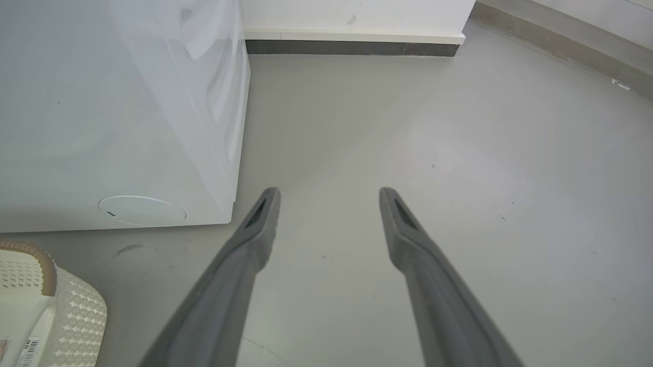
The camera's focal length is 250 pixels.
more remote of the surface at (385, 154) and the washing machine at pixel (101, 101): the surface at (385, 154)
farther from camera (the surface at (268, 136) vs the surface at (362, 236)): the surface at (268, 136)
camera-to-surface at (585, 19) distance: 99.8 cm
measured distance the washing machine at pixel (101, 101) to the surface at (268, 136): 40.3 cm
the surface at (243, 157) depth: 56.6 cm
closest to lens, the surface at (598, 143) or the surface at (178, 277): the surface at (178, 277)
